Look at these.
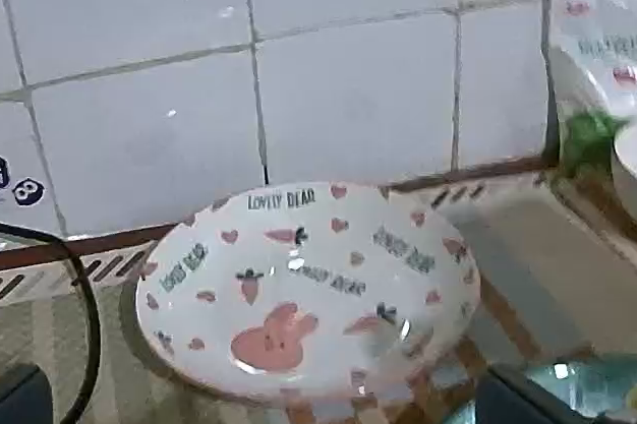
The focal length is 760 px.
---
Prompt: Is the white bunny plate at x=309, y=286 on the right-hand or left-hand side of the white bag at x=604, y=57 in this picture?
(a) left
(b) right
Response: a

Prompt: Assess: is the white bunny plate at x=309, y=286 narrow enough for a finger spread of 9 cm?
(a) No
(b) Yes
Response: a

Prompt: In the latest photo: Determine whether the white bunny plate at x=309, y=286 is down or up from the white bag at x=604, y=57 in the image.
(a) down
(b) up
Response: a

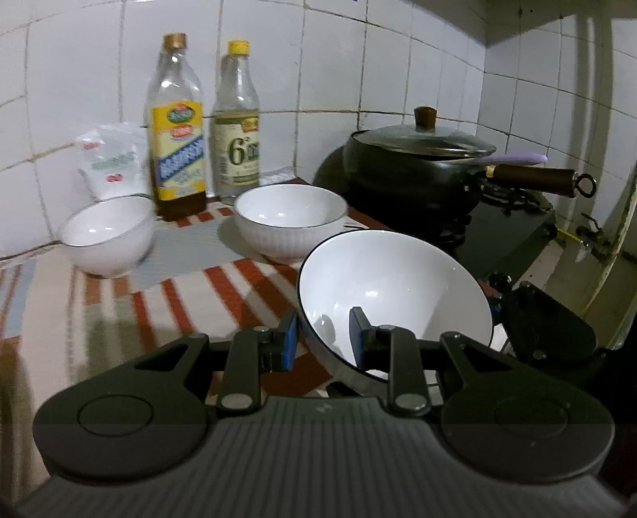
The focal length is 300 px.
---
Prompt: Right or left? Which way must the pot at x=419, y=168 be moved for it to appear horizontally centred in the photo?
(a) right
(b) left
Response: b

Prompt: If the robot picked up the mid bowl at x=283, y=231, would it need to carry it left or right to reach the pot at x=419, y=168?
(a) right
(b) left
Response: a

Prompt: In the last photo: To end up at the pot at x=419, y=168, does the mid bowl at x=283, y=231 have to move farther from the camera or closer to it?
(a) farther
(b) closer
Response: a

